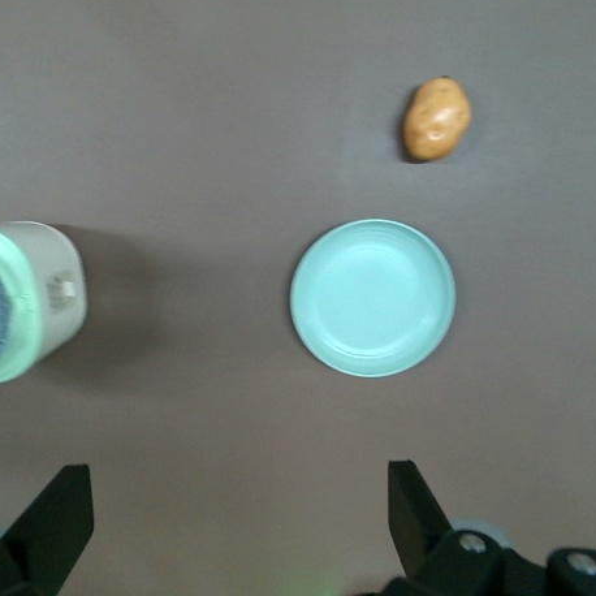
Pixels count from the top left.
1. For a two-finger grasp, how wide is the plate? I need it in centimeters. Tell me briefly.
About 20.4 cm.
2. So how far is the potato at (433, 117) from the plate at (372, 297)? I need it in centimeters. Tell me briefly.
Around 22.2 cm.
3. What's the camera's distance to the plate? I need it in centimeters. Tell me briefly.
63.0 cm.
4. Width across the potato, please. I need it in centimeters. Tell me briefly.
Probably around 6.9 cm.
